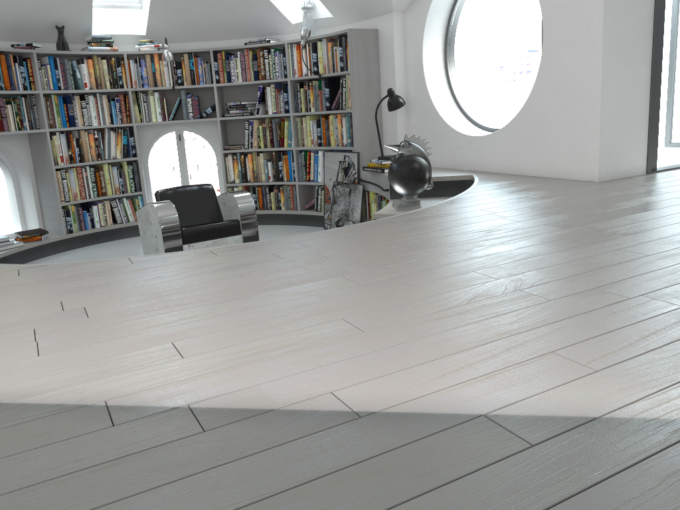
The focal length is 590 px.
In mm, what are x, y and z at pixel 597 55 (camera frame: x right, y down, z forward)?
(1718, -1212, 3921)

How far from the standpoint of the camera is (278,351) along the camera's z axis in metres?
1.54

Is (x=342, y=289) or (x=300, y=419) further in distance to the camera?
(x=342, y=289)

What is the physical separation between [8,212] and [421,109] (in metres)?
24.0

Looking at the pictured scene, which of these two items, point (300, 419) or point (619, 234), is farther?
point (619, 234)

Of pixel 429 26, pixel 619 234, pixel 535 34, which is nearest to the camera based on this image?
pixel 619 234

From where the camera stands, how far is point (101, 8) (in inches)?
254

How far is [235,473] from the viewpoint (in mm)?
1028

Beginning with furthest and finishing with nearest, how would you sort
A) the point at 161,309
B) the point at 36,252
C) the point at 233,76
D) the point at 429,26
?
the point at 233,76, the point at 36,252, the point at 429,26, the point at 161,309

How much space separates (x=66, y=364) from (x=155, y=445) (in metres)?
0.55

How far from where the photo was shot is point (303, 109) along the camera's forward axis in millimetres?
6515

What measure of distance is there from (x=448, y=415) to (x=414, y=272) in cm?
103

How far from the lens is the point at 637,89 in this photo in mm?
4118

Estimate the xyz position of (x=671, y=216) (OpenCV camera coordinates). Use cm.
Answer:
(159, -10, 283)

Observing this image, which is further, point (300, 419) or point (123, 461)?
point (300, 419)

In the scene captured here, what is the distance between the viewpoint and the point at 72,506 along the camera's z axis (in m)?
0.97

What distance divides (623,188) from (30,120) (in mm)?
5432

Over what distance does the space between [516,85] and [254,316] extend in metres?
23.3

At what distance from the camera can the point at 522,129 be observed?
181 inches

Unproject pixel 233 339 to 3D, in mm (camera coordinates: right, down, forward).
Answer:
(-297, 284, 1642)

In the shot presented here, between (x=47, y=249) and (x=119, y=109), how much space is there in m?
1.71

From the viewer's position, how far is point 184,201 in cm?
517

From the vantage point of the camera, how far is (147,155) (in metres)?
7.18
